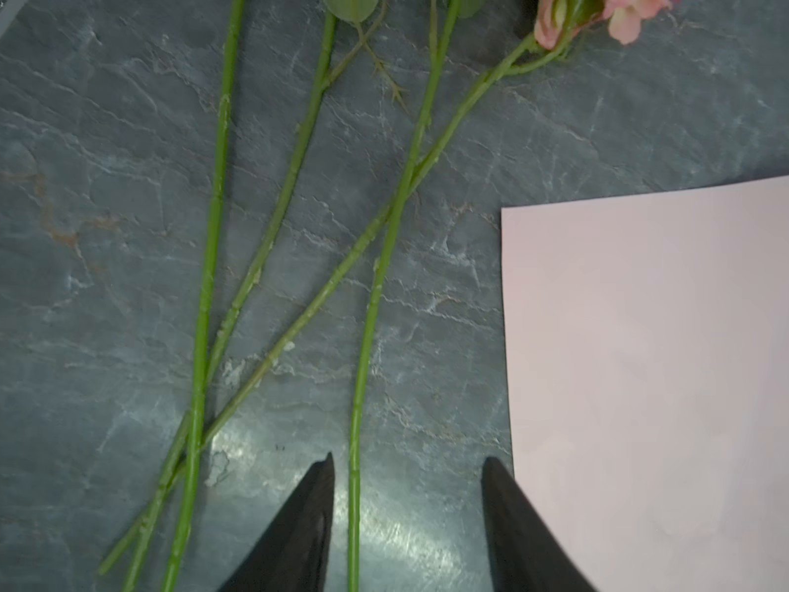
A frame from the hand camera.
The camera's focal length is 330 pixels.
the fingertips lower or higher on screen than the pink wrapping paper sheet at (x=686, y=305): Lower.
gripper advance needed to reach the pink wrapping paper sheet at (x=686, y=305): 128mm.
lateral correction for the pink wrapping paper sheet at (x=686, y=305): Right: 190mm.
